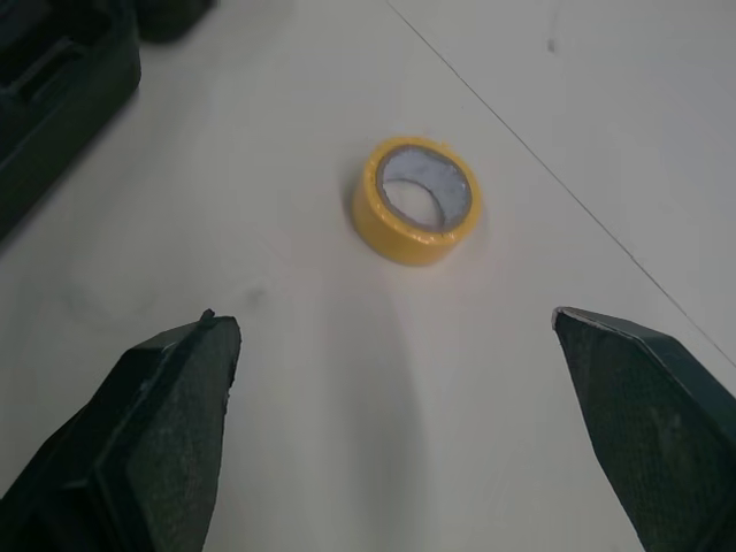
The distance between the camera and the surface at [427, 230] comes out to 16.5 centimeters.
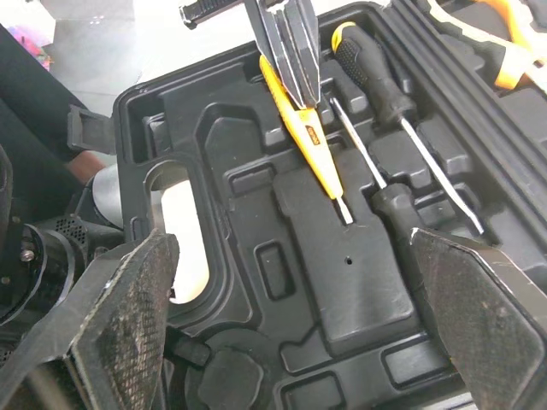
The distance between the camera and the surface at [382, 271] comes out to 15.3 centimeters.
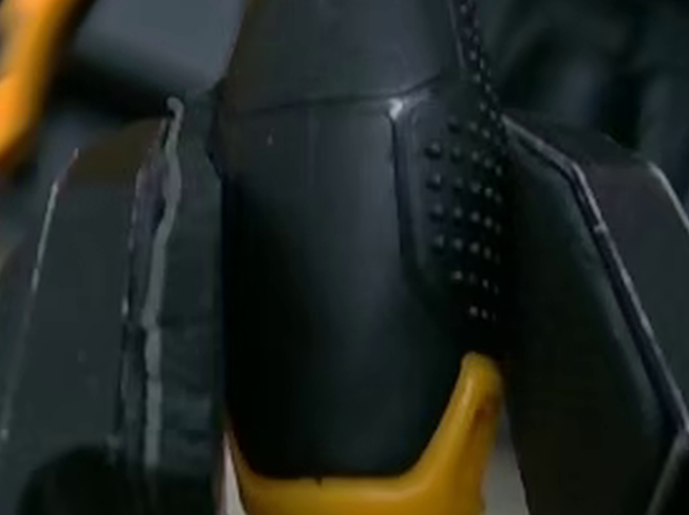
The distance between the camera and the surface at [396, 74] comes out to 8.1 centimeters.
